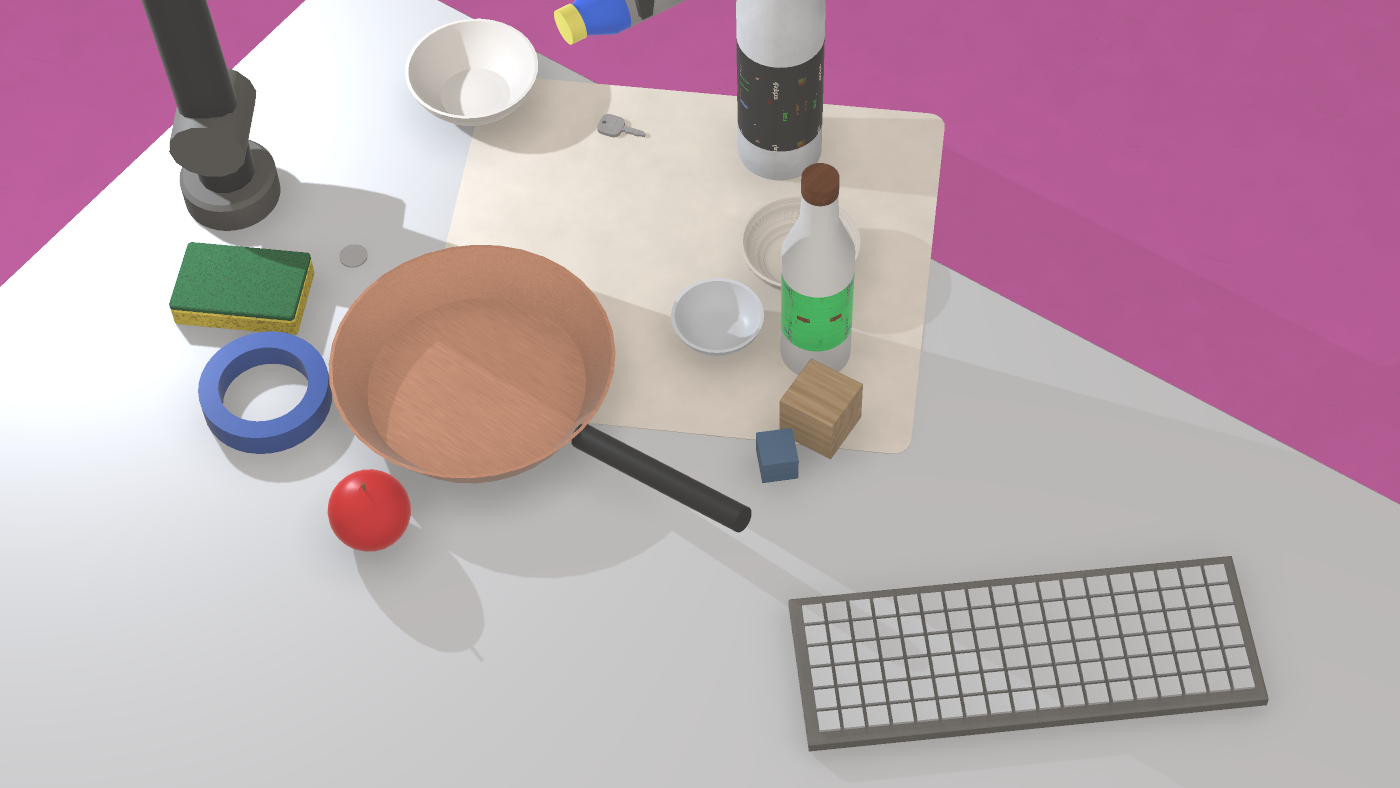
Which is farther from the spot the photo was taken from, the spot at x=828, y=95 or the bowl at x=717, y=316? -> The more distant is the spot at x=828, y=95.
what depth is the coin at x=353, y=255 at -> Roughly 2.23 m from the viewpoint.
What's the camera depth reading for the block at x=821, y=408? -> The depth is 2.07 m.
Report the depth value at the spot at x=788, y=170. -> 2.26 m or so.
